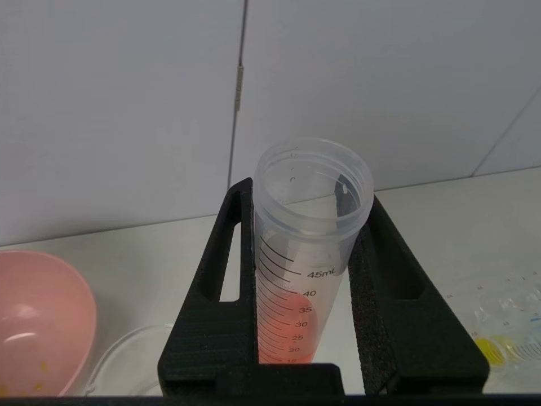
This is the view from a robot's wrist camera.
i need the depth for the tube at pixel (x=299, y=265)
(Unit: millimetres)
102 mm
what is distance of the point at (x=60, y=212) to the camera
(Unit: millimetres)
374 mm
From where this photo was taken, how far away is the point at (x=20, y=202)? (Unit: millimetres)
347 mm
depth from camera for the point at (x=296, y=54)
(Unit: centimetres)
31.9 cm
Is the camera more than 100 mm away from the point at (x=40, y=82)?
Yep
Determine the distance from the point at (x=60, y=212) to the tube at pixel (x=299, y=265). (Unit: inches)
13.9 in
